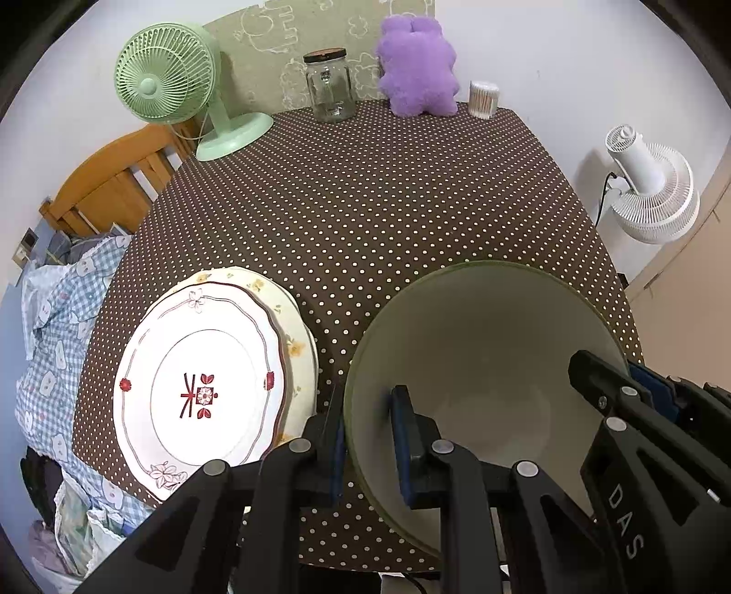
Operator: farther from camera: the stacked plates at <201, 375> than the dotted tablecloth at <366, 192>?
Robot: no
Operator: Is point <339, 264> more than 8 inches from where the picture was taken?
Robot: yes
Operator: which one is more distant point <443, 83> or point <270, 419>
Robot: point <443, 83>
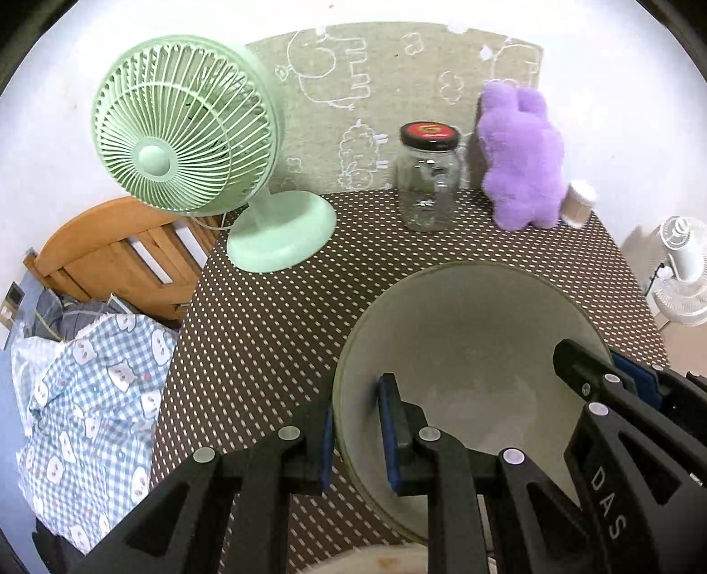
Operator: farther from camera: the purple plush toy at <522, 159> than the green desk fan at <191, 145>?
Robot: yes
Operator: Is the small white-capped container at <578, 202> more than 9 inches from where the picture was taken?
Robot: yes
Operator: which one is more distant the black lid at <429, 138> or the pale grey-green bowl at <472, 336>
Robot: black lid
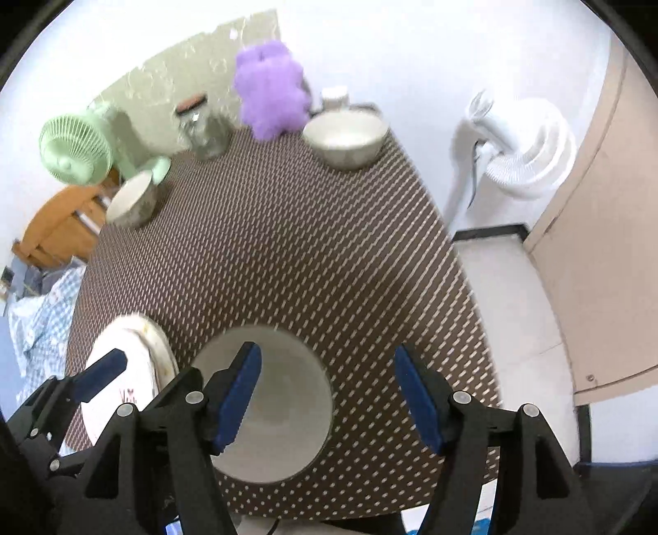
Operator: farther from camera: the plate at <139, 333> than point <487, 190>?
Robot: no
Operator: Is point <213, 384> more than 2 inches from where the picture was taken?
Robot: yes
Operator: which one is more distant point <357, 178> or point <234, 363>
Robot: point <357, 178>
